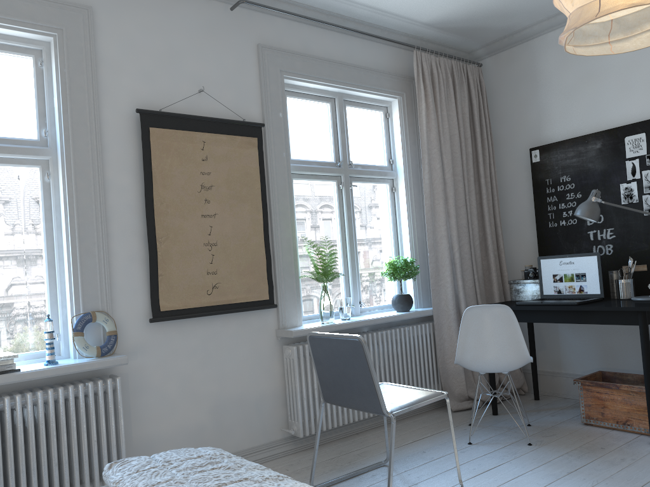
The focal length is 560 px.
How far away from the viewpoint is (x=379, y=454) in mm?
3268

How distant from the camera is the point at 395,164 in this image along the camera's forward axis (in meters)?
4.30

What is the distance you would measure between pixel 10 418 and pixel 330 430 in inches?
74.3

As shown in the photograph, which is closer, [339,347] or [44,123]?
[339,347]

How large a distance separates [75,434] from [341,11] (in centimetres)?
301

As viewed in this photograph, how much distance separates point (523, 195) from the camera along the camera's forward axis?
4466 millimetres

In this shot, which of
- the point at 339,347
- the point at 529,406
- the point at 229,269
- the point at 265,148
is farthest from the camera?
the point at 529,406

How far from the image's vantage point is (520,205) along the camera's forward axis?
449cm

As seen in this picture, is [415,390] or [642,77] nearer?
[415,390]

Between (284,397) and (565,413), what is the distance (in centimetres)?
192

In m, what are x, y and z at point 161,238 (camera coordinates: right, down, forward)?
(-0.87, -0.08, 3.01)

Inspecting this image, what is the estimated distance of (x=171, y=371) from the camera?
3.04 meters

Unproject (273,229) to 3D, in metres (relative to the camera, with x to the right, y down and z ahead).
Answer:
(-0.32, -0.15, 3.47)

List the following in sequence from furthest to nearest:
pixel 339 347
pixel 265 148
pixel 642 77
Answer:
pixel 642 77 > pixel 265 148 > pixel 339 347

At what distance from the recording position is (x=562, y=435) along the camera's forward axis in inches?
132

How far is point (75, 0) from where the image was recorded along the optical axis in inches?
113

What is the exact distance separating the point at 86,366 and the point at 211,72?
5.90ft

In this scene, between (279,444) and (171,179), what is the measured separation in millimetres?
1681

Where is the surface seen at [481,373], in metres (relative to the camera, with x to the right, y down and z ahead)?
(0.95, 0.73, 3.41)

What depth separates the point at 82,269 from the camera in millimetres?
2773

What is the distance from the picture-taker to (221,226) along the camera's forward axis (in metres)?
3.23

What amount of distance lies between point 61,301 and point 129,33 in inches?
57.6
